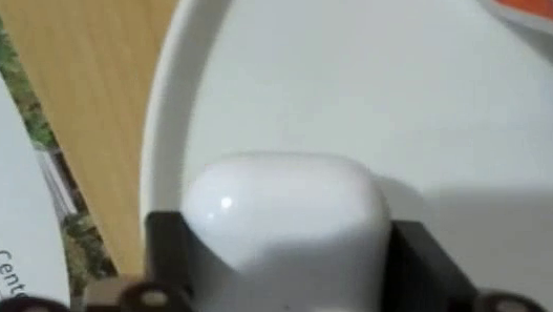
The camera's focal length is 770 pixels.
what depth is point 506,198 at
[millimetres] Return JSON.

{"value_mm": 240}

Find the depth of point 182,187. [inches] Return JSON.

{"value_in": 8.3}

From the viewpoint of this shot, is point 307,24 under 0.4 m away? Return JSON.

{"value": true}

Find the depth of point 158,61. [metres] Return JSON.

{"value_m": 0.203}

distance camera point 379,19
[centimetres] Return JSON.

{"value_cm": 20.8}

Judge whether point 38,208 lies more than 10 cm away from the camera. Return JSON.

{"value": true}

